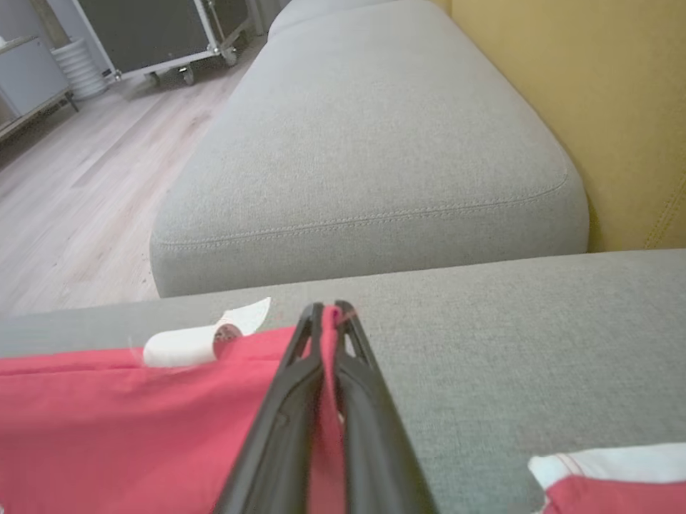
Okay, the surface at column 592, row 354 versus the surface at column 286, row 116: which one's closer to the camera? The surface at column 592, row 354, by the look of it.
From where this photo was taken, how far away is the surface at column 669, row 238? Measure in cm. 35.8 cm or so.
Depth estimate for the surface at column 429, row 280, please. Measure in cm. I'd estimate 28.6 cm.
